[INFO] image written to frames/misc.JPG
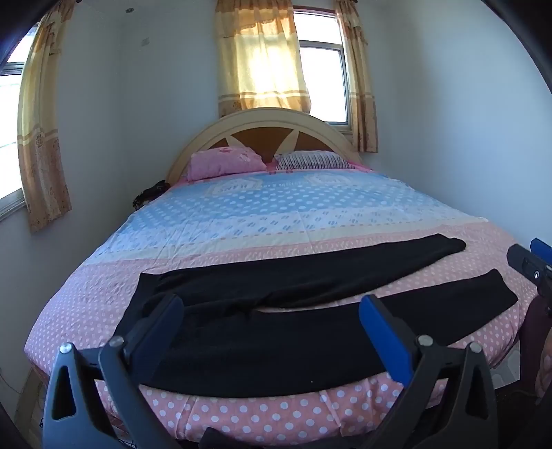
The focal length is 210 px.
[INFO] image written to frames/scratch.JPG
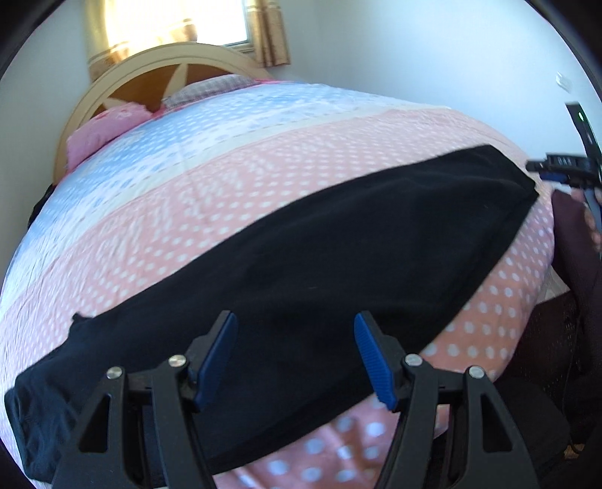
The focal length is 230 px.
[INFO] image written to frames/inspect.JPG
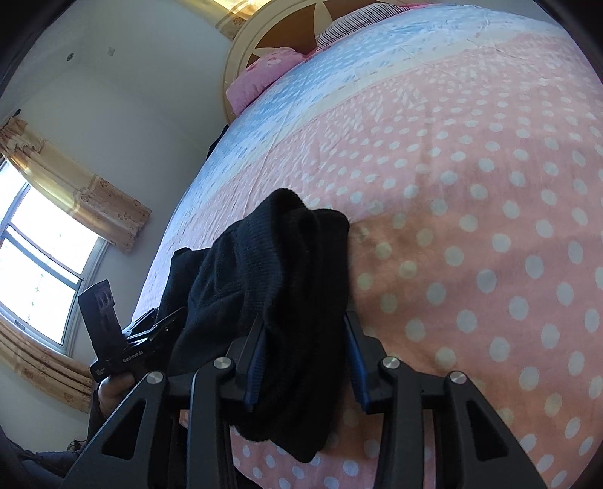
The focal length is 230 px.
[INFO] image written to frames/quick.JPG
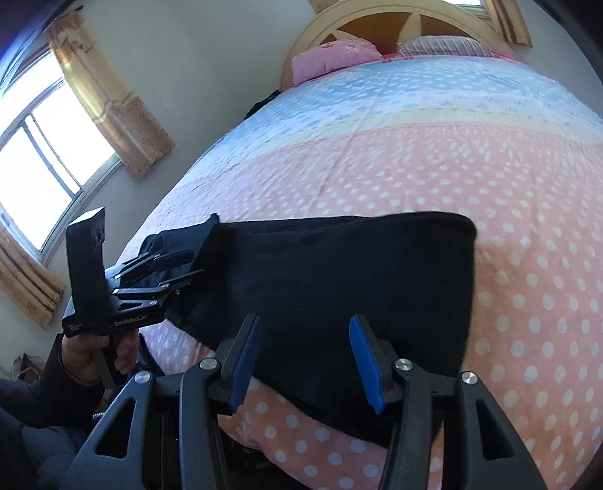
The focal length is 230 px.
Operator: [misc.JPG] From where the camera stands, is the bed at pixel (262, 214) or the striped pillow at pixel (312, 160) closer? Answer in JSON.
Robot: {"answer": "bed"}
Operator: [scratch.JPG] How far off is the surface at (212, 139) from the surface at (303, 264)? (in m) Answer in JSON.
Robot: {"answer_m": 0.42}
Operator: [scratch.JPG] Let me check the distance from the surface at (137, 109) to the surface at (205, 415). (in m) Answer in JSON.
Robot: {"answer_m": 1.54}
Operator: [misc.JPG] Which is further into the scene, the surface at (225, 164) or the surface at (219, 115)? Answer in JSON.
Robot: {"answer": "surface at (219, 115)"}
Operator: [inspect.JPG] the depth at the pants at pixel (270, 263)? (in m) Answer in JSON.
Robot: {"answer_m": 0.12}
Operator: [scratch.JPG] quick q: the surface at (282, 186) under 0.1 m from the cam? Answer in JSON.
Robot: {"answer": false}
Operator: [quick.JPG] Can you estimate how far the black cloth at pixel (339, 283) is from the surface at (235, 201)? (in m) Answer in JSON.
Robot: {"answer_m": 0.28}
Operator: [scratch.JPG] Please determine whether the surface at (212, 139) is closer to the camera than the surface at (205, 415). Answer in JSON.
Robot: {"answer": false}
